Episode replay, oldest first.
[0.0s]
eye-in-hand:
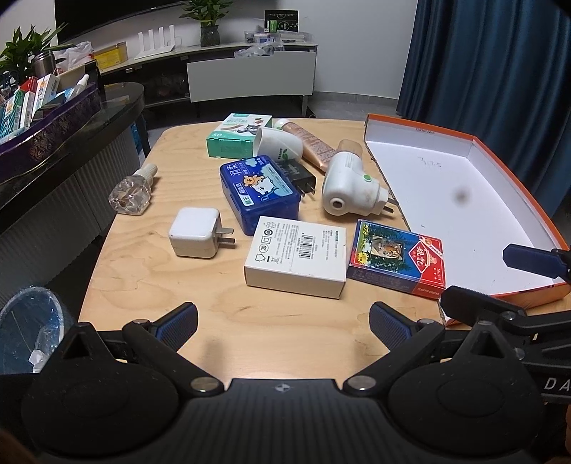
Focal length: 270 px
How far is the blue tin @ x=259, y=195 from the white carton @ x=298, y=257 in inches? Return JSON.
{"answer_in": 3.0}
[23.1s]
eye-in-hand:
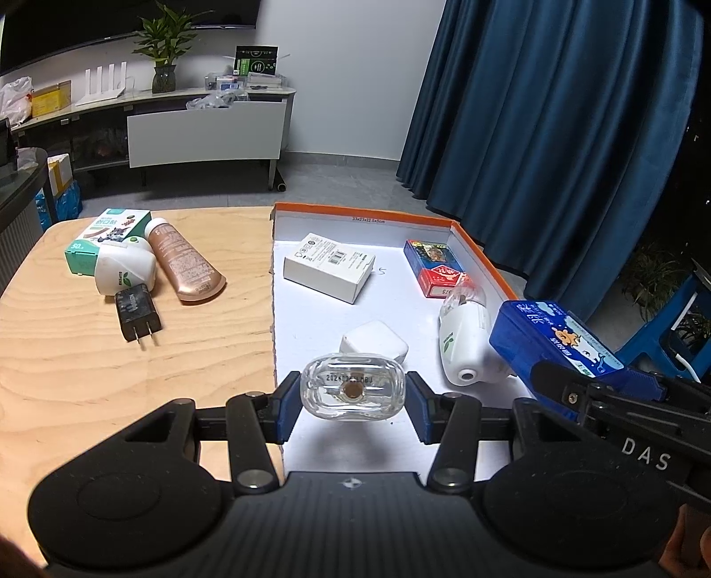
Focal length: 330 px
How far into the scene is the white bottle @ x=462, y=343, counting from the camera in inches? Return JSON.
{"answer_in": 9.7}
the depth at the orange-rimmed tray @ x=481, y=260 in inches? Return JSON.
{"answer_in": 14.0}
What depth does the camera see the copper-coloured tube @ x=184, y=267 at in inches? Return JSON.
{"answer_in": 11.3}
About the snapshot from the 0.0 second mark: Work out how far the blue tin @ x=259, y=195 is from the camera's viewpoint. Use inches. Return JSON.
{"answer_in": 9.6}
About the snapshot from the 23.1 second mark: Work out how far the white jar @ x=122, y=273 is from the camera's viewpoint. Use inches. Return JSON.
{"answer_in": 9.5}
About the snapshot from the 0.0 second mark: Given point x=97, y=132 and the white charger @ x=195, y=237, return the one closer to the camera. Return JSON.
{"answer": "white charger @ x=195, y=237"}
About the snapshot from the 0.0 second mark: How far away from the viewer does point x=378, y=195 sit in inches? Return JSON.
{"answer_in": 9.8}
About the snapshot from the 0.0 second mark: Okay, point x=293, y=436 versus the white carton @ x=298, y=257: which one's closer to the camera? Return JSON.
{"answer": "point x=293, y=436"}
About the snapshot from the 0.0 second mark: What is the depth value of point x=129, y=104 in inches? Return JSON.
{"answer_in": 16.0}
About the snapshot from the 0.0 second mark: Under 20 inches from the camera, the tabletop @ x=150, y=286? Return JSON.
{"answer": true}
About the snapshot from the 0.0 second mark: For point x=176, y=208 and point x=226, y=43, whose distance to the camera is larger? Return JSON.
{"answer": "point x=226, y=43"}
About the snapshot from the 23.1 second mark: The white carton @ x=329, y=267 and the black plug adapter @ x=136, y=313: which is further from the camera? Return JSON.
{"answer": "white carton"}
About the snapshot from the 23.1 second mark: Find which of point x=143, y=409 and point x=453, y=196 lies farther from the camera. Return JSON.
{"answer": "point x=453, y=196"}
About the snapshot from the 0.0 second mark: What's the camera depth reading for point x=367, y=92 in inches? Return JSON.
{"answer_in": 63.6}
